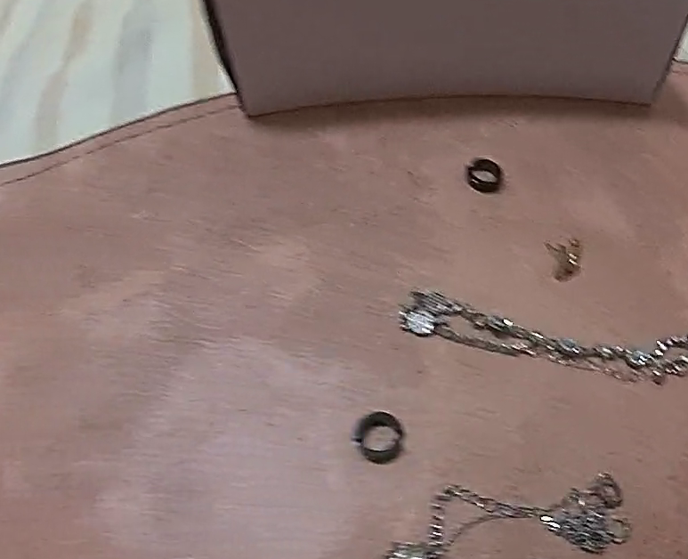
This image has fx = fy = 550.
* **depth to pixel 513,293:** 17 cm
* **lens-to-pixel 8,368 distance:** 17 cm
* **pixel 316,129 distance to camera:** 21 cm
